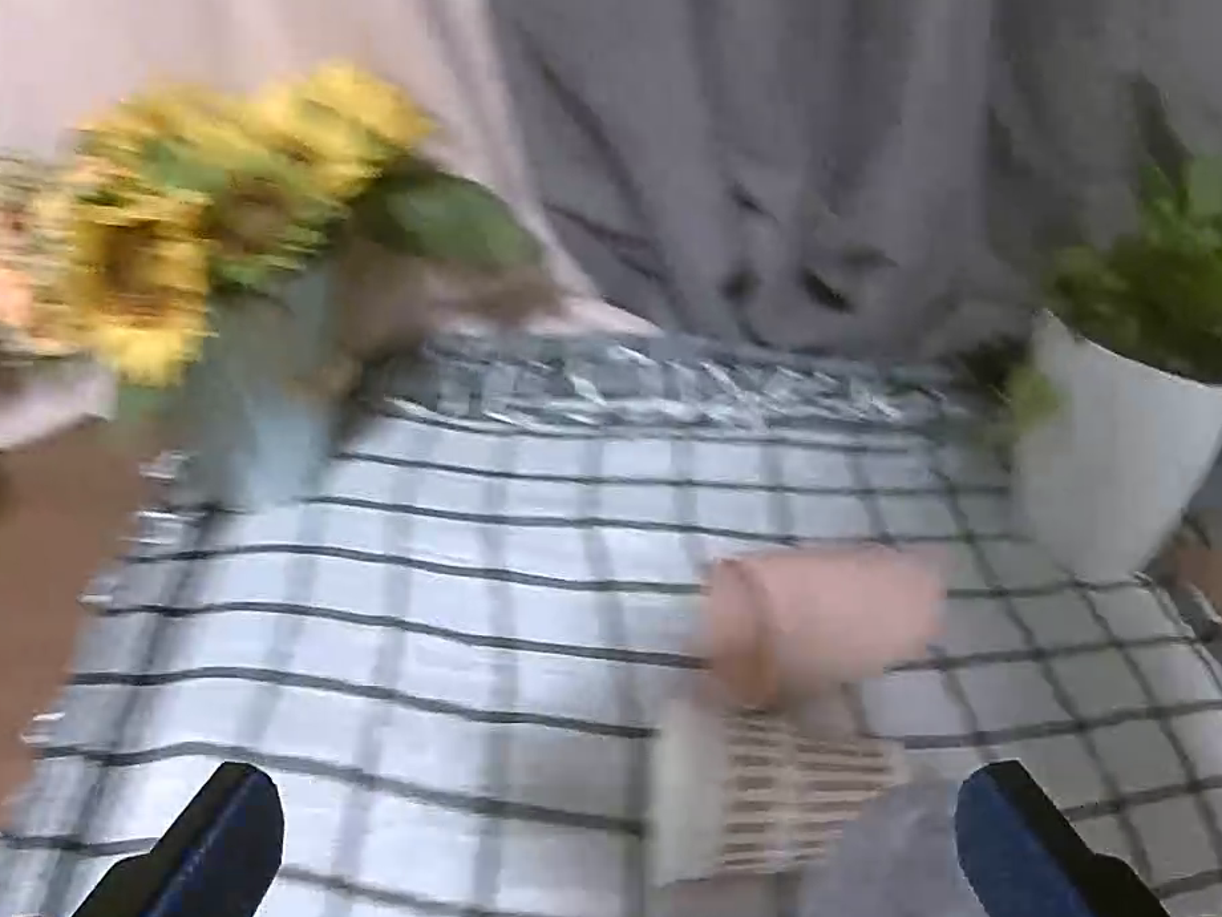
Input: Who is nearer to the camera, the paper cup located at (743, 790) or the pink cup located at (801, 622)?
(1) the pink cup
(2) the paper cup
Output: 2
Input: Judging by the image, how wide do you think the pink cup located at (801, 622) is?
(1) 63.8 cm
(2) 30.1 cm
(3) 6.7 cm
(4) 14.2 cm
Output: 3
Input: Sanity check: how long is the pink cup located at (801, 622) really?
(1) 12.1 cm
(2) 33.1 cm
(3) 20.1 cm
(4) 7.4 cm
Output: 1
